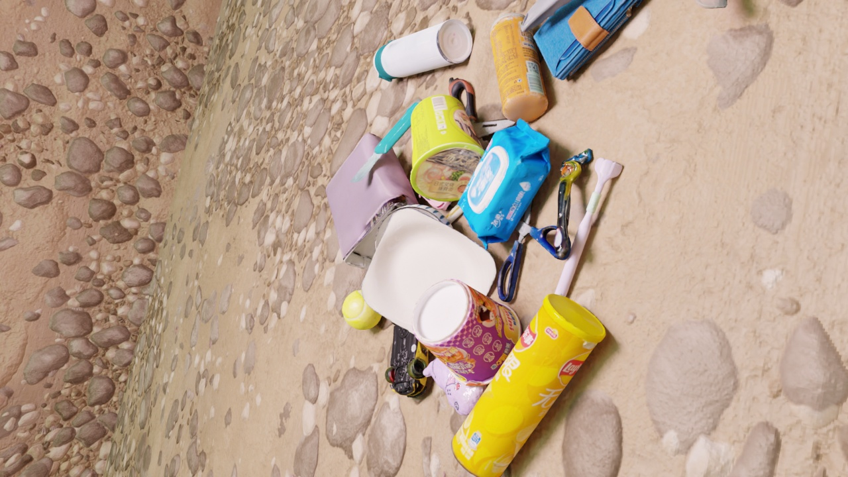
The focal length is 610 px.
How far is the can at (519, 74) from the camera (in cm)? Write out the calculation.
Edges: (510, 12), (528, 122)
Actual size ~ 14.8 cm
Size in the image = sqrt((528 - 510)**2 + (122 - 12)**2) = 111 px
Depth = focal length * actual size / size in the image = 610 * 14.8 / 111 = 81.3 cm
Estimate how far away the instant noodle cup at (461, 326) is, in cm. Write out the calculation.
Edges: (420, 299), (507, 357)
Actual size ~ 12.4 cm
Size in the image = sqrt((507 - 420)**2 + (357 - 299)**2) = 105 px
Depth = focal length * actual size / size in the image = 610 * 12.4 / 105 = 72.0 cm
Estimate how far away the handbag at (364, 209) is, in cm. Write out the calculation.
Edges: (403, 168), (339, 250)
Actual size ~ 17.0 cm
Size in the image = sqrt((403 - 339)**2 + (250 - 168)**2) = 104 px
Depth = focal length * actual size / size in the image = 610 * 17.0 / 104 = 99.7 cm
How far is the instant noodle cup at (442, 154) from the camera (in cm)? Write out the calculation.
Edges: (447, 94), (447, 201)
Actual size ~ 15.0 cm
Size in the image = 201 - 94 = 107 px
Depth = focal length * actual size / size in the image = 610 * 15.0 / 107 = 85.5 cm
